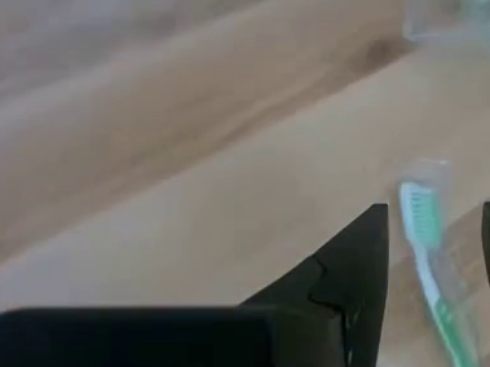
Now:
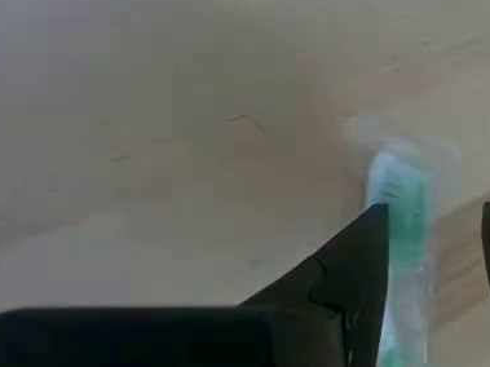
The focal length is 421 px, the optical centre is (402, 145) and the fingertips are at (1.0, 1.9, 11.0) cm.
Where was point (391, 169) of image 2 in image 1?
[412, 191]
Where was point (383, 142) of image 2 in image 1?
[405, 174]
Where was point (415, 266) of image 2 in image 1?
[446, 248]
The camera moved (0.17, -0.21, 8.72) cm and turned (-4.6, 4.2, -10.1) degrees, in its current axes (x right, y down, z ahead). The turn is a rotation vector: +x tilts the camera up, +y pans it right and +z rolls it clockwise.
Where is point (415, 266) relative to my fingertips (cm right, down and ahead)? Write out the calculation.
In image 1: (446, 248)
Lens distortion: small
Without the rotation = (446, 248) rotated by (4.6, -4.2, 10.1) degrees = (399, 216)
Shift in y = 216 - 266 = -50 px
Pixels from centre = 216 - 145 = 71 px
Depth = (focal length * move down - pixels from centre * move ahead) / shift = (421 * (-0.21) - 71 * 8.72) / (-50) = (-88.41 - 619.12) / (-50) = -707.53 / (-50) = 14.2 cm
Right of the camera = (x - centre x) * depth / focal length = (415 - 402) * 14.2 / 421 = 0.4 cm
Down from the camera = (y - centre y) * depth / focal length = (266 - 145) * 14.2 / 421 = 4.1 cm
From the fingertips = (right, down, depth) - fingertips = (0.4, 4.1, 14.2) - (1.0, 1.9, 11.0) = (-0.6, 2.2, 3.2) cm
Is that point where the fingertips would close? no
